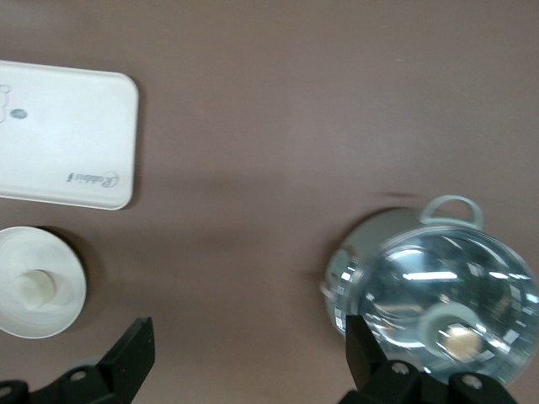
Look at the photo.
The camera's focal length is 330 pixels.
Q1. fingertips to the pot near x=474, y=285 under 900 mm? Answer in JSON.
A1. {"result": true}

